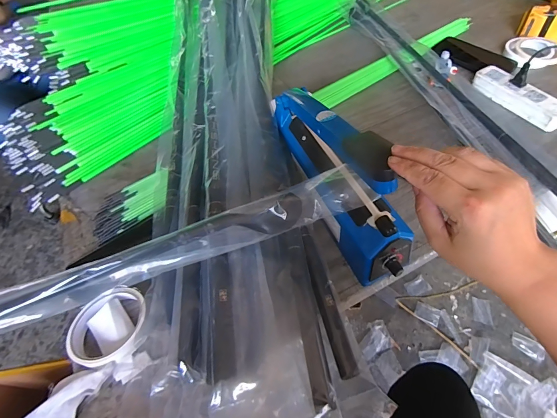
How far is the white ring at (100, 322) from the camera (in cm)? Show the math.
Opposite edges: (105, 291), (105, 364)
Physical span ≈ 8.6 cm
Span in the image = 364 - 291 = 73 px
Focal length ≈ 320 px
Distance = focal length · physical span / span in the image = 320 · 8.6 / 73 = 37.7 cm
